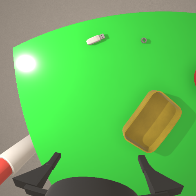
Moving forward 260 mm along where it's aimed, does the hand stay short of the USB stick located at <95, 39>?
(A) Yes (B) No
(B) No
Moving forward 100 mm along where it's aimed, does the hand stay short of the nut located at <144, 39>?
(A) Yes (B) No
(A) Yes
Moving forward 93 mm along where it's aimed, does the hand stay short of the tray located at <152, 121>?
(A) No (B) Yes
(B) Yes
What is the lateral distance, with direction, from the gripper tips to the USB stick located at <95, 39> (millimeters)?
Left 18 mm.
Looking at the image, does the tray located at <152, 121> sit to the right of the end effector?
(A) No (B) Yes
(B) Yes
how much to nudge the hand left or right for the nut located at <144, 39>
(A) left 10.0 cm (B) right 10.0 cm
(B) right 10.0 cm
